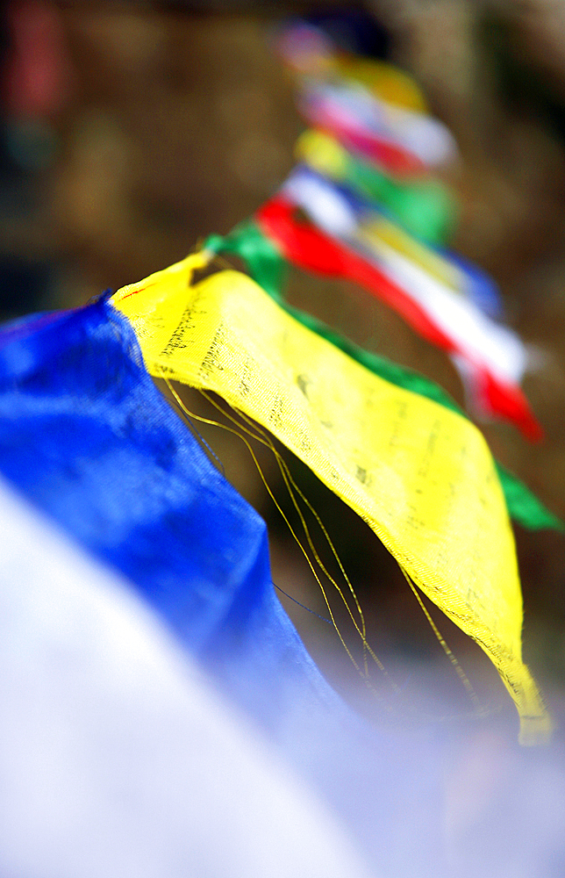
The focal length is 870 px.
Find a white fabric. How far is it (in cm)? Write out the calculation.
Pixel: (413, 281)
Endpoints: (290, 176), (522, 374)
Apparent size = √((522 - 290)² + (374 - 176)²) = 305 px
Actual size ≈ 24.0 cm
Depth = focal length · actual size / apparent size = 870 · 24.0 / 305 = 68.5 cm
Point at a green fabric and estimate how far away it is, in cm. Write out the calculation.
Pixel: (407, 200)
Endpoints: (346, 166), (454, 226)
Apparent size = √((454 - 346)² + (226 - 166)²) = 124 px
Actual size ≈ 14.1 cm
Depth = focal length · actual size / apparent size = 870 · 14.1 / 124 = 98.9 cm
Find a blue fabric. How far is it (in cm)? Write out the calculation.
Pixel: (369, 206)
Endpoints: (299, 164), (501, 303)
Apparent size = √((501 - 299)² + (303 - 164)²) = 245 px
Actual size ≈ 22.9 cm
Depth = focal length · actual size / apparent size = 870 · 22.9 / 245 = 81.3 cm
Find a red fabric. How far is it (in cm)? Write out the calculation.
Pixel: (376, 282)
Endpoints: (263, 205), (542, 432)
Apparent size = √((542 - 263)² + (432 - 205)²) = 360 px
Actual size ≈ 26.7 cm
Depth = focal length · actual size / apparent size = 870 · 26.7 / 360 = 64.5 cm
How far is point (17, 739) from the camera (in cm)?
37.9
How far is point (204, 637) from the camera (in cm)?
38.4
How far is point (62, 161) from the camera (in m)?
1.348
